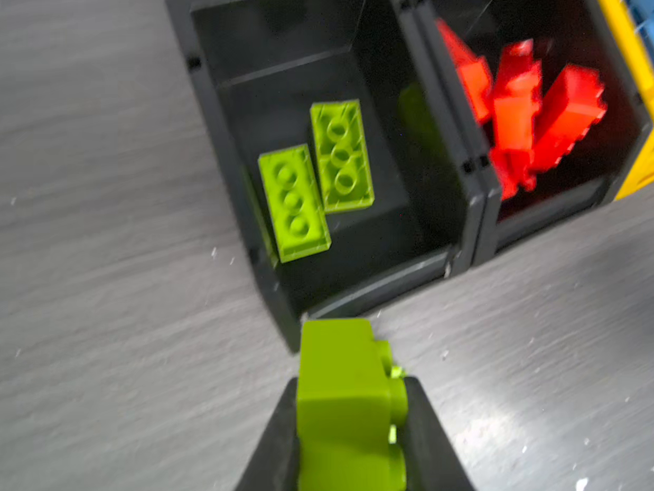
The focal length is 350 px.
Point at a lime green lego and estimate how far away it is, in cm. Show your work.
Position in the image: (349, 398)
Opposite edges: (297, 424), (402, 424)
Size in pixels = 402 - 297 = 105 px
Real size ≈ 2.3 cm
Distance = focal length * real size / size in pixels = 350 * 2.3 / 105 = 7.7 cm
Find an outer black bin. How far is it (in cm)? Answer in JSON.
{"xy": [290, 41], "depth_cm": 22.7}
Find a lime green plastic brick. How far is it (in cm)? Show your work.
Position in the image: (300, 232)
Opposite edges: (282, 150), (306, 255)
Size in pixels = sqrt((306 - 282)^2 + (255 - 150)^2) = 108 px
Real size ≈ 6.6 cm
Distance = focal length * real size / size in pixels = 350 * 6.6 / 108 = 21.4 cm
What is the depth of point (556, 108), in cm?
22.0
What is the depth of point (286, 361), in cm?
22.7
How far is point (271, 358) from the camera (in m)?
0.226
